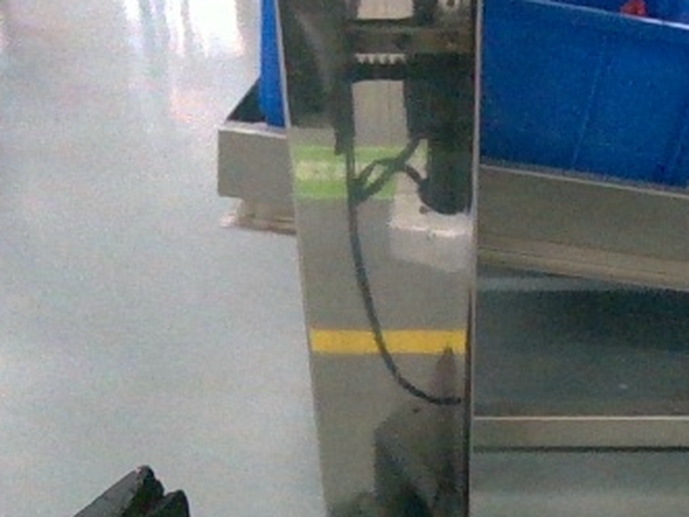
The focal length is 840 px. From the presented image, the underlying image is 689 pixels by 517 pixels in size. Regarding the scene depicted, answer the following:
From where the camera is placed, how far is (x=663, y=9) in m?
1.038

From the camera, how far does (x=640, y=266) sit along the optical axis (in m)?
0.842

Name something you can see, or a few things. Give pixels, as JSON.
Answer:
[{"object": "polished upright post", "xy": [395, 318]}]

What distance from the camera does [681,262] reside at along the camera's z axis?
83.6 cm

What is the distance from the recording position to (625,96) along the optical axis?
806 millimetres

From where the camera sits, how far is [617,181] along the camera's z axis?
81.3 cm

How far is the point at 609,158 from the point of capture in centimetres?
83.9

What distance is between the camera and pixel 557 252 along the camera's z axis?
844 mm

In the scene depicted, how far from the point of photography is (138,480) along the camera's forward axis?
3.80 inches
